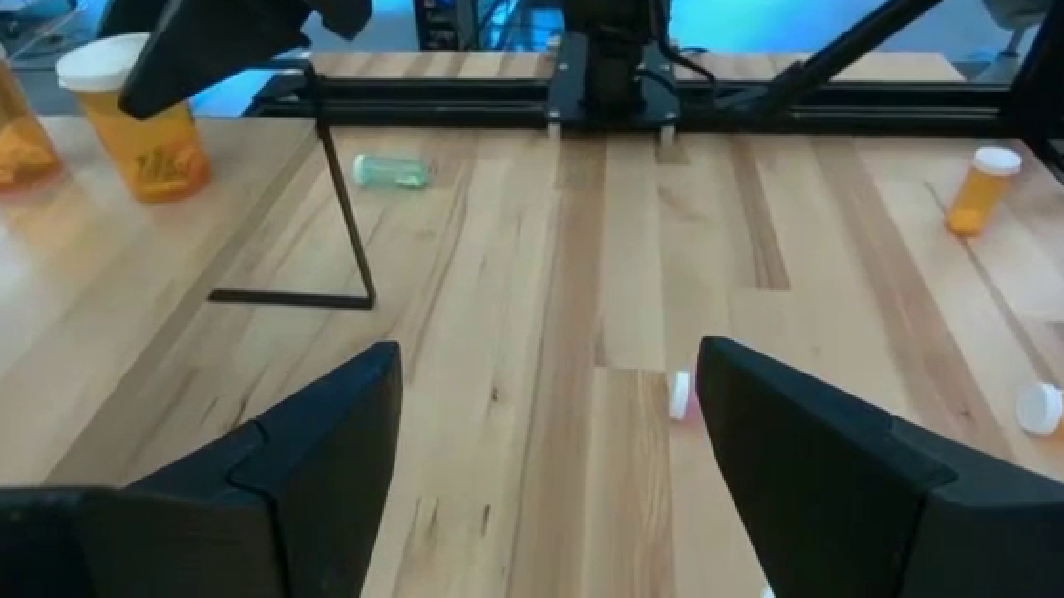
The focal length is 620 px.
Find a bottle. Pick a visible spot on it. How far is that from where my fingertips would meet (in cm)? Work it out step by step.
Where the fingertips would meet: pixel (548, 368), depth ≈ 11.0 cm
Bottle: pixel (996, 161), depth ≈ 42.8 cm
Ahead = object depth − fingertip depth = 42.8 − 11.0 = 31.8 cm
Right of the fingertips ≈ 34.3 cm
Down from the fingertips ≈ -8.8 cm
Total distance = √(ahead² + right² + down²) = √(31.8² + 34.3² + (-8.8)²) = 47.6 cm
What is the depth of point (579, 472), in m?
0.336
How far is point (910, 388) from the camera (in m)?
0.363
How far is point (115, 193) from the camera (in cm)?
30.3
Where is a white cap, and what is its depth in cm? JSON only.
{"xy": [96, 65], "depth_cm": 25.7}
